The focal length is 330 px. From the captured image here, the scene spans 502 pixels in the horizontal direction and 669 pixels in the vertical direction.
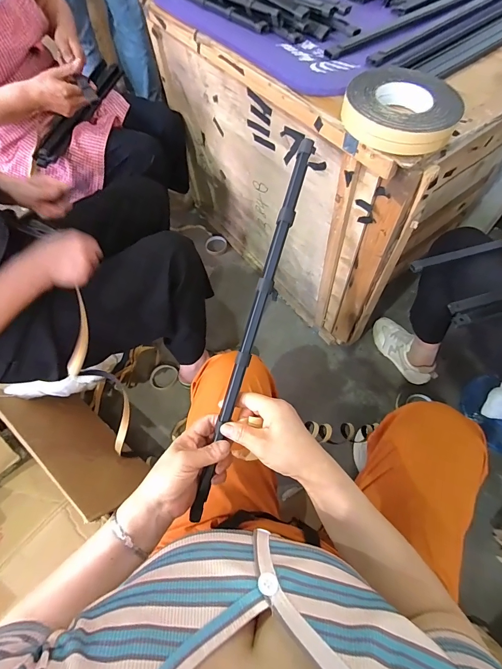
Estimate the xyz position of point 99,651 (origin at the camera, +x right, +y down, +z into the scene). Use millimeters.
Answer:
(-90, 187, 195)

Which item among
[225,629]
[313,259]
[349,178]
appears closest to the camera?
[225,629]

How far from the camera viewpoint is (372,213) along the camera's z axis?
595mm

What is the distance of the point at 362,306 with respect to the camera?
802mm

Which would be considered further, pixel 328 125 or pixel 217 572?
pixel 328 125

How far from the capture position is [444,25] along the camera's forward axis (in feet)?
1.99

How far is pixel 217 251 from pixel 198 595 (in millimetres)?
1108

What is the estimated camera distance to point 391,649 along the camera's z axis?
0.21 meters

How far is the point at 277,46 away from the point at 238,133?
0.22 meters

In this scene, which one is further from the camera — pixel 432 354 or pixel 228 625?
pixel 432 354

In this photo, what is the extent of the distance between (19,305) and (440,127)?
2.157 ft

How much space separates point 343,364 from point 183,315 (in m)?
0.52

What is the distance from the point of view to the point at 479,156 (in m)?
0.79

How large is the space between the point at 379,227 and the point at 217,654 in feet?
2.02

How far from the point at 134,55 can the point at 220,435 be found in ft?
5.47

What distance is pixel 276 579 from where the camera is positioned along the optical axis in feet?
0.82

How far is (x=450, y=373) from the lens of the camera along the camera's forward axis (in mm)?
1014

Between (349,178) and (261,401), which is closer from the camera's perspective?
(261,401)

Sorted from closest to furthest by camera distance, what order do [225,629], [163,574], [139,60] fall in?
[225,629] → [163,574] → [139,60]

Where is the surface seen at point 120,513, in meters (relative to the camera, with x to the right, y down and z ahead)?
(-0.139, 0.190, 0.350)

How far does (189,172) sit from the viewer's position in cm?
117.8

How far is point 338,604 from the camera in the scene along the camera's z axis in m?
0.24

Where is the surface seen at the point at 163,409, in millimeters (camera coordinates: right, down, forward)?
(-264, 227, 995)
